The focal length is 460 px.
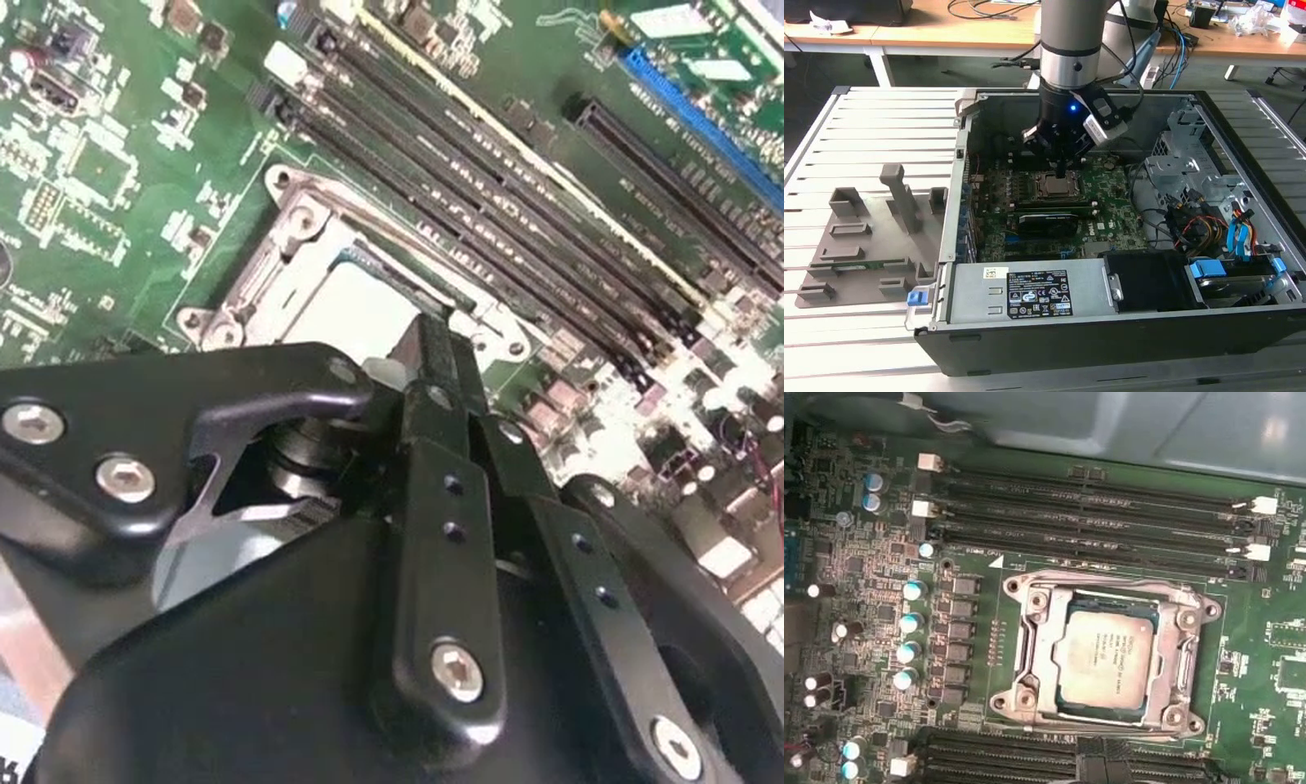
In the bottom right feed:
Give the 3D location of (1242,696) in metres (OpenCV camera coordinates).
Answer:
(0.097, 0.053, 0.216)

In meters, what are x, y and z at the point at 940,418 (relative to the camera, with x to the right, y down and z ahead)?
(-0.043, -0.069, 0.190)

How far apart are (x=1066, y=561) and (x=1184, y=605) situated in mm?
59

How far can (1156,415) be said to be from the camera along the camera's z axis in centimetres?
14.8

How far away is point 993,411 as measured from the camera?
0.180 m

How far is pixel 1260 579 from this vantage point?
209 millimetres

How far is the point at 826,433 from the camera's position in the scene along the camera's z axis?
0.721 ft

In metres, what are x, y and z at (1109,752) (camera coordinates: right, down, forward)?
(0.021, 0.053, 0.146)

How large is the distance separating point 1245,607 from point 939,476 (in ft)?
0.510

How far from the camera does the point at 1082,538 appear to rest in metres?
0.214

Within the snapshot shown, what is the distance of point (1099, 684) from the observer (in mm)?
211

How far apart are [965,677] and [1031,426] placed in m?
0.117

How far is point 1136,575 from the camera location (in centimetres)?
21.4

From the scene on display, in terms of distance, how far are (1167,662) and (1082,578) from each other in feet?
0.184

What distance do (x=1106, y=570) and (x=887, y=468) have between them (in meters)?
0.114

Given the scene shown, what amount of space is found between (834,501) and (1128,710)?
6.74 inches

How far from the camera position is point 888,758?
22.7 cm

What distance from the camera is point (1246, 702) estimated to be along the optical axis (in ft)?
0.710
